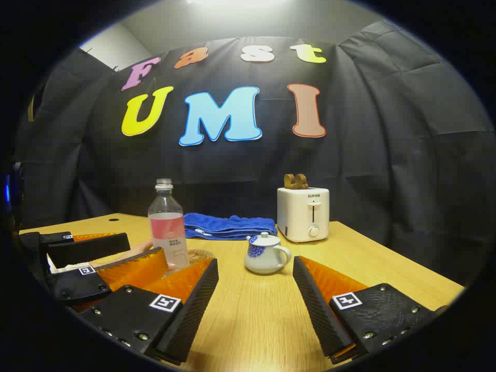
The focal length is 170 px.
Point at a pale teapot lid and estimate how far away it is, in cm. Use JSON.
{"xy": [263, 239], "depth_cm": 30.2}
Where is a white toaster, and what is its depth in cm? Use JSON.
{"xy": [302, 219], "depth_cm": 42.2}
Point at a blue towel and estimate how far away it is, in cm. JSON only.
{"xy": [205, 226], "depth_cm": 52.0}
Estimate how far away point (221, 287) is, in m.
0.236
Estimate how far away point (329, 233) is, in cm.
49.9
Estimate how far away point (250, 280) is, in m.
0.263
